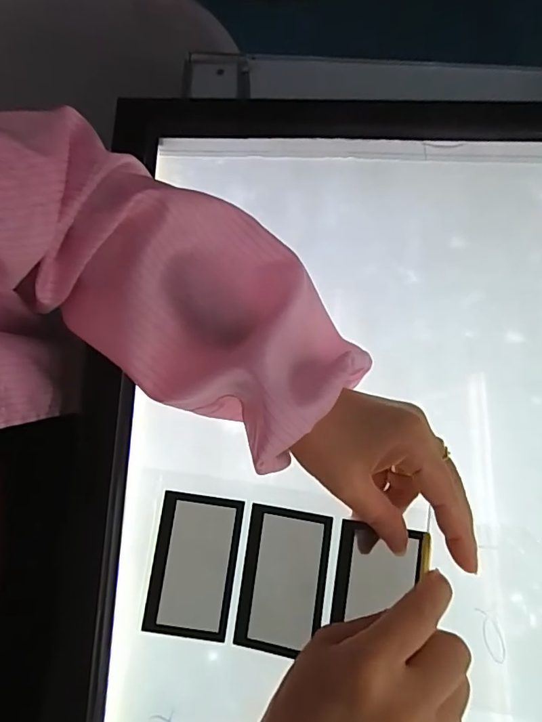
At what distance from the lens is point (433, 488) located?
0.253m

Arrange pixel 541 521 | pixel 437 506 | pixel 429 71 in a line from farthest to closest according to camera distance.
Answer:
1. pixel 429 71
2. pixel 541 521
3. pixel 437 506

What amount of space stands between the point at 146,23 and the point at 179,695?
92.1 centimetres

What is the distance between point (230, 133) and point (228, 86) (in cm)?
9.7

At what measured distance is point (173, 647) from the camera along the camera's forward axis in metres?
0.293

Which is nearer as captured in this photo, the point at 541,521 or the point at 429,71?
the point at 541,521

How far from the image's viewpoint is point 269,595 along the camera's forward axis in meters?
0.298

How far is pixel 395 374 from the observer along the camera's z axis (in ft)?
1.157

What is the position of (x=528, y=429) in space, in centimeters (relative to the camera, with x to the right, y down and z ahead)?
(18.2, 4.9, 33.8)

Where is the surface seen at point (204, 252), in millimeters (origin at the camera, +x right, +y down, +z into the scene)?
(-41, -67, 294)

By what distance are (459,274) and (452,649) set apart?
25.7 cm

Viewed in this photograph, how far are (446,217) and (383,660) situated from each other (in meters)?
0.313

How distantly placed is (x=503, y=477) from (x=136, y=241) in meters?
0.291

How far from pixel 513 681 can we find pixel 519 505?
0.105m

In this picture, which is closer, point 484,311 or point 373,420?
point 373,420

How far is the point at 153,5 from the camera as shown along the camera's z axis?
768 millimetres

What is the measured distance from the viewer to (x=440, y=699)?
8.56 inches

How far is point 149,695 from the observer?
284 millimetres

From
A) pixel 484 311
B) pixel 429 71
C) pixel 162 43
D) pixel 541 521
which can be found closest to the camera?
pixel 541 521

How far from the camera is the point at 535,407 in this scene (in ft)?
1.123

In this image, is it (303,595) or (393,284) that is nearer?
(303,595)

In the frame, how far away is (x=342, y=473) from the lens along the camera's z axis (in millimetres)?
269

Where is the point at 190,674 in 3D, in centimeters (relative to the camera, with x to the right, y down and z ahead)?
(-4.9, 19.1, 28.9)
